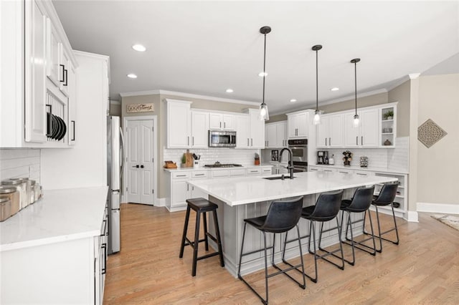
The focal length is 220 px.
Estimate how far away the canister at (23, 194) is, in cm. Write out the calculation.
Opposite edges: (20, 177), (20, 209)
Real span ≈ 24.0 cm
Span in the image = 209 - 177 = 32 px
Depth = focal length × real span / span in the image = 220 × 24.0 / 32 = 165.0 cm
